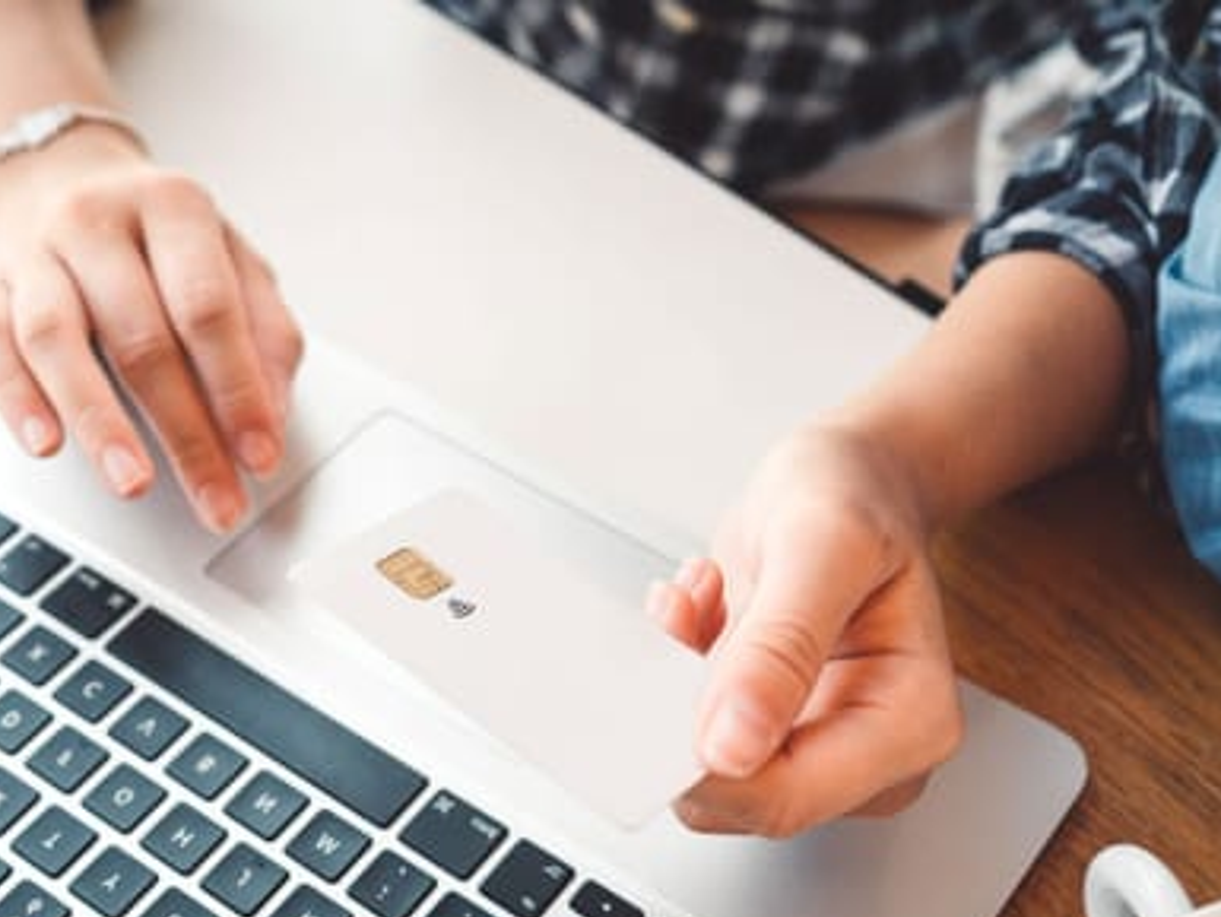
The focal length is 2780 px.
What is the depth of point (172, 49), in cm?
75.9
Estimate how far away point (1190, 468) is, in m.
0.65
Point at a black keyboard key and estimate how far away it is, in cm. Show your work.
Pixel: (267, 718)
Edges: (125, 629), (407, 804)
Apparent size = √((407 − 125)² + (804 − 629)²) = 332 px
True size ≈ 7.3 cm
Depth = focal length × true size ÷ apparent size = 2780 × 7.3 ÷ 332 = 61.1 cm
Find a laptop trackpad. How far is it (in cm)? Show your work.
Pixel: (401, 483)
Edges: (239, 534), (670, 560)
Apparent size = √((670 − 239)² + (560 − 534)²) = 432 px
True size ≈ 10.2 cm
Depth = focal length × true size ÷ apparent size = 2780 × 10.2 ÷ 432 = 65.6 cm
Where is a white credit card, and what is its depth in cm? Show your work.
Pixel: (521, 648)
Edges: (353, 537), (699, 772)
Apparent size = √((699 − 353)² + (772 − 537)²) = 418 px
True size ≈ 8.7 cm
Depth = focal length × true size ÷ apparent size = 2780 × 8.7 ÷ 418 = 57.9 cm
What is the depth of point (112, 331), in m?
0.67
